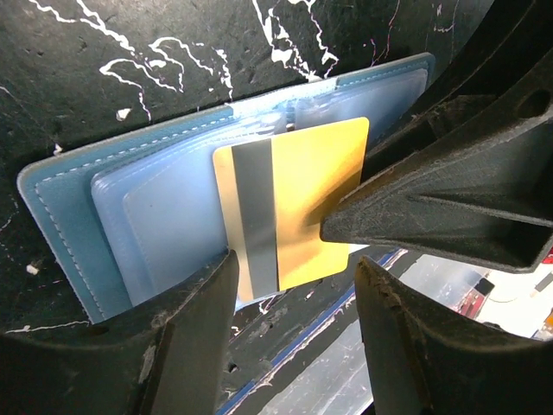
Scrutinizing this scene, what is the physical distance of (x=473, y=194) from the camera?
4.92 inches

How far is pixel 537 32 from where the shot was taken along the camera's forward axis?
4.65 inches

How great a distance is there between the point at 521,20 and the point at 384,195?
0.235ft

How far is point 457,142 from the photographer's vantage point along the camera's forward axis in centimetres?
11.3

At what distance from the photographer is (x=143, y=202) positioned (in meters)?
0.111

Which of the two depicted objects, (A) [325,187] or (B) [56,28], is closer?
(B) [56,28]

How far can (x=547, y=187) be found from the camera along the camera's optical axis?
11.9cm

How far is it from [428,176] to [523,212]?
0.116 feet

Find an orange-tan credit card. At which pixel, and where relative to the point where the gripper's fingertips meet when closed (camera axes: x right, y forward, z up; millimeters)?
(310, 191), offset (7, -8, 25)

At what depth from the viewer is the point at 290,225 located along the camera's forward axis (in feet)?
0.488

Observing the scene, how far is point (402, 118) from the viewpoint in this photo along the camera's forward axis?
14.1 centimetres

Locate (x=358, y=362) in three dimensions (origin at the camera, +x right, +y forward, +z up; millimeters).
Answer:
(93, 416, -176)

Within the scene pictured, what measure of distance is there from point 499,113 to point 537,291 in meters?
0.760

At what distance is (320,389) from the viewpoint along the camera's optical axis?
1.223ft

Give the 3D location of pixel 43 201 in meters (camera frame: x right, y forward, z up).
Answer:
(-0.058, 0.096, 0.001)

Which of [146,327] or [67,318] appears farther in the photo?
[67,318]

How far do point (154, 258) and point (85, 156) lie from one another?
0.135 ft

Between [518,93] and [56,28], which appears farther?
[518,93]
